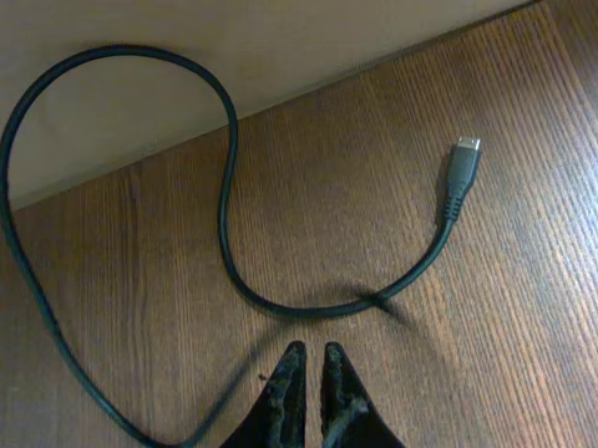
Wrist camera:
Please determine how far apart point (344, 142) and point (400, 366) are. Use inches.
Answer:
About 5.3in apart.
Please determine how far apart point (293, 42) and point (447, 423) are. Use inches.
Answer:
About 8.5in apart.
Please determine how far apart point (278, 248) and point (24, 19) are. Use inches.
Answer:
About 6.7in apart.
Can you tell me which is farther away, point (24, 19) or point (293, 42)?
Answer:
That's point (293, 42).
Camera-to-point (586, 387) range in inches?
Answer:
6.8in or so.
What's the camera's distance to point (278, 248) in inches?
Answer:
About 10.0in.
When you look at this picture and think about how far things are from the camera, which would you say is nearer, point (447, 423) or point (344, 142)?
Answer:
The closer one is point (447, 423).
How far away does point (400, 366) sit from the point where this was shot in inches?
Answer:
8.3in or so.
